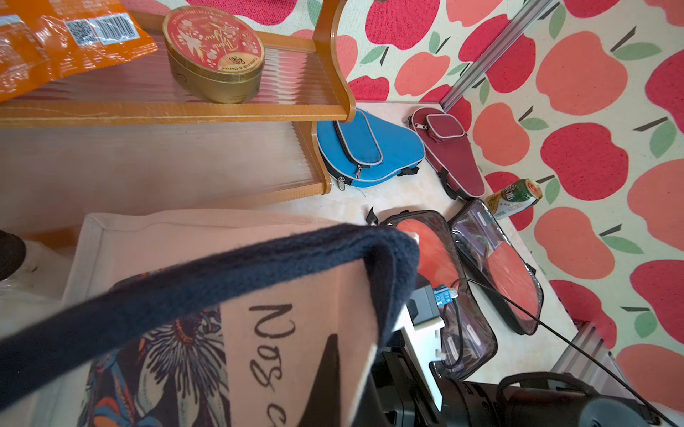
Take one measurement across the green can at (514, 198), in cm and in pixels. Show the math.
Physical size ≈ 6.5 cm
Edge pixels: (508, 186), (521, 211)
Size in pixels = √((521 - 508)² + (211 - 186)²) = 28 px
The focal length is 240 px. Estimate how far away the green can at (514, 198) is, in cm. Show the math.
Depth = focal length · physical size / size in pixels = 240 · 6.5 / 28 = 55.7 cm
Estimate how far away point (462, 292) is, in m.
0.46
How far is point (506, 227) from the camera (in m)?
0.66
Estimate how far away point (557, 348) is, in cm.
54.1
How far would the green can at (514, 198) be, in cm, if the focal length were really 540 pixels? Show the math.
Depth = focal length · physical size / size in pixels = 540 · 6.5 / 28 = 125.4 cm
